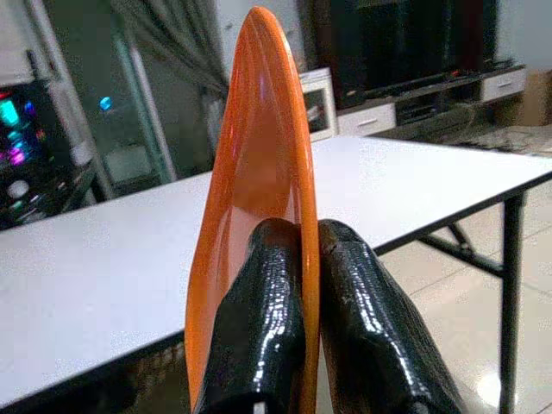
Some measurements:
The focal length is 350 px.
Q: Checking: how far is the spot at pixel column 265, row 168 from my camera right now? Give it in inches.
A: 5.8
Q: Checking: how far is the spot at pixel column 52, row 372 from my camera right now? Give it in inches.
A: 12.8
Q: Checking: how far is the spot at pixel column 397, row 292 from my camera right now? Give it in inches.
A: 2.5
